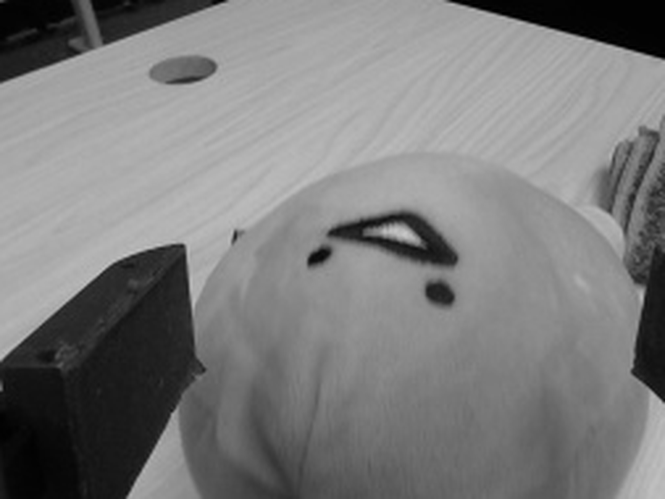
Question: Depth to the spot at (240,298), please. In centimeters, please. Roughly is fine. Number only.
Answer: 12

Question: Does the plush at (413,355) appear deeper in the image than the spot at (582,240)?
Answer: no

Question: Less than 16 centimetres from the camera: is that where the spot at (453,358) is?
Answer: yes

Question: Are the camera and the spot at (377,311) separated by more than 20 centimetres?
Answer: no

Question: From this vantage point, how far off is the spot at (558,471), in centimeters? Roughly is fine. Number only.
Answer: 11

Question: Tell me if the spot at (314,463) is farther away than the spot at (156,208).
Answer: no

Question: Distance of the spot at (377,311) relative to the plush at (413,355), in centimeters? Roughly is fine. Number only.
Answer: 1

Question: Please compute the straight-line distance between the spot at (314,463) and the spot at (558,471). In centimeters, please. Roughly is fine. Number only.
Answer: 5

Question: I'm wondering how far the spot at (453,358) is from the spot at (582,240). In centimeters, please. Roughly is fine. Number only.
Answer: 6

